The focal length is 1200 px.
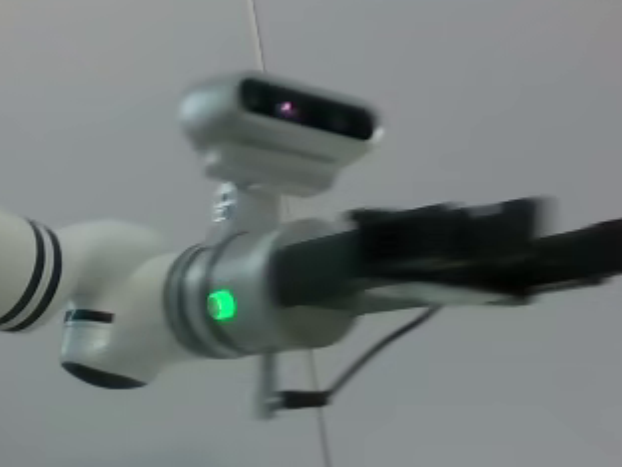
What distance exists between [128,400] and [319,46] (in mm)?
281

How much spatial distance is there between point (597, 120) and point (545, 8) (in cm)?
8.7

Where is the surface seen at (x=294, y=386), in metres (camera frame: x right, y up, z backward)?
(-0.012, -0.110, -0.866)

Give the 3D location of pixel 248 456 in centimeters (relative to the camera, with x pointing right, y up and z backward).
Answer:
(-4.5, -15.9, -85.1)

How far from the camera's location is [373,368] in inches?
34.11

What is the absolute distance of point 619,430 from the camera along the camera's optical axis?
2.908ft

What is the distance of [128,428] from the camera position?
0.840 m

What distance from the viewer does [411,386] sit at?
869 mm

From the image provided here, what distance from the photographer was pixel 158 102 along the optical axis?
840mm

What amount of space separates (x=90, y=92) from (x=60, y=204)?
80 millimetres

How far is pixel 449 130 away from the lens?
86.6cm

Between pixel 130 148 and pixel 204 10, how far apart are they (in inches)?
4.22

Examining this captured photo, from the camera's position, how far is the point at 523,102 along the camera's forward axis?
2.859ft

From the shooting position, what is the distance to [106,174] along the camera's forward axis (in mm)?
837

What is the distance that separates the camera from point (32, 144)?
830 mm

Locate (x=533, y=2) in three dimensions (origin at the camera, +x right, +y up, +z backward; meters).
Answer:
(0.155, 0.160, -0.870)

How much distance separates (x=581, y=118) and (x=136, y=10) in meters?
0.321

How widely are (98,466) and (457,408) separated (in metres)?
0.261
